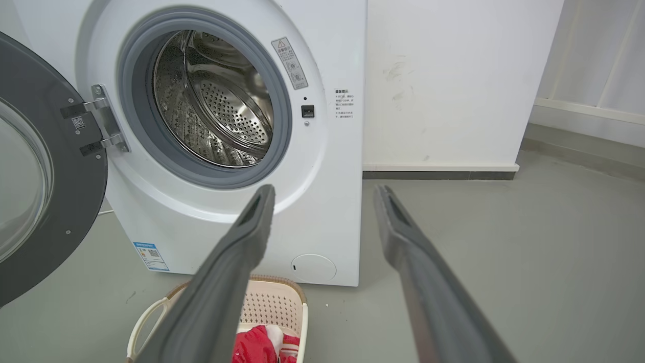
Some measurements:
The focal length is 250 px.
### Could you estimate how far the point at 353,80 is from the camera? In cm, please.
About 39.3cm.

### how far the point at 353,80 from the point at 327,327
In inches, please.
Roughly 21.7in.

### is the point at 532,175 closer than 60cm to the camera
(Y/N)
N

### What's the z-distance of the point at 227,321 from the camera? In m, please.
About 0.065m from the camera.

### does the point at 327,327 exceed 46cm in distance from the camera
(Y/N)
Y

